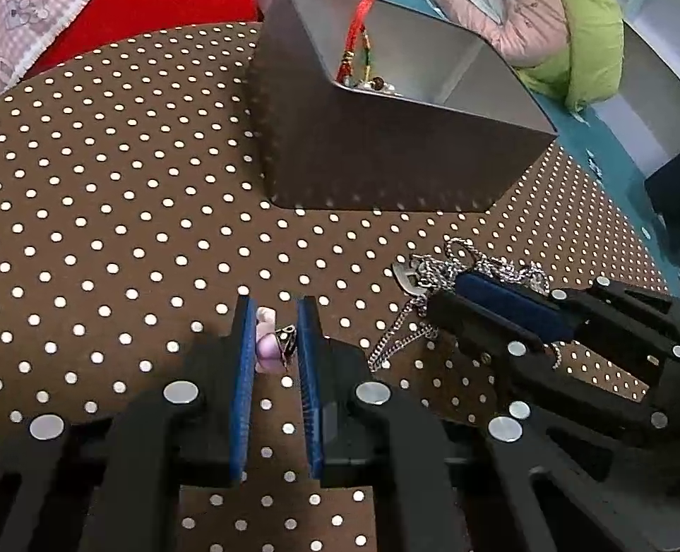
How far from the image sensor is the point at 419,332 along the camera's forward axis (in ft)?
0.611

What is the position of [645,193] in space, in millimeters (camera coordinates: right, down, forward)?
(1102, -229, 1242)

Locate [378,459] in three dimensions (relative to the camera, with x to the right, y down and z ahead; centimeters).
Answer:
(0.8, 3.3, 7.3)

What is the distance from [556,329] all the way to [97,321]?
0.171m

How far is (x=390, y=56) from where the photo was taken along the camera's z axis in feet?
0.776

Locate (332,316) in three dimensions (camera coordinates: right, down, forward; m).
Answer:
(-0.003, 0.016, 0.172)

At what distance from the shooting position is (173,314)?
0.144m

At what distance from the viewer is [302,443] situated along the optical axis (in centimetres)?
14.2

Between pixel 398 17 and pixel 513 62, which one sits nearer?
pixel 398 17

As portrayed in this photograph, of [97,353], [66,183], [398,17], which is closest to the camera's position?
[97,353]

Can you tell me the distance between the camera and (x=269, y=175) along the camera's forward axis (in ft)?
0.604

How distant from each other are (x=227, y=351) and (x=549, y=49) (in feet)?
4.388

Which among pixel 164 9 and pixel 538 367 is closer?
pixel 538 367

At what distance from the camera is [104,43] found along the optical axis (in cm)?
87.7

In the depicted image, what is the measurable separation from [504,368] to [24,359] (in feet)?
0.518

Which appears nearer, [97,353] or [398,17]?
[97,353]

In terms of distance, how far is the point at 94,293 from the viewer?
13.3cm

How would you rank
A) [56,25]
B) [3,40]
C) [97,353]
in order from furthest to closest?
[56,25]
[3,40]
[97,353]

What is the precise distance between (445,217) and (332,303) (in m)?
0.094

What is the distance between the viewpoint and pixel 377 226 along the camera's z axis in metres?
0.207

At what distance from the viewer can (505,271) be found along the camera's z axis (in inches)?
8.97

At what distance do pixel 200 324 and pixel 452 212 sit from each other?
153 mm

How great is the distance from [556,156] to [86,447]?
0.394 metres
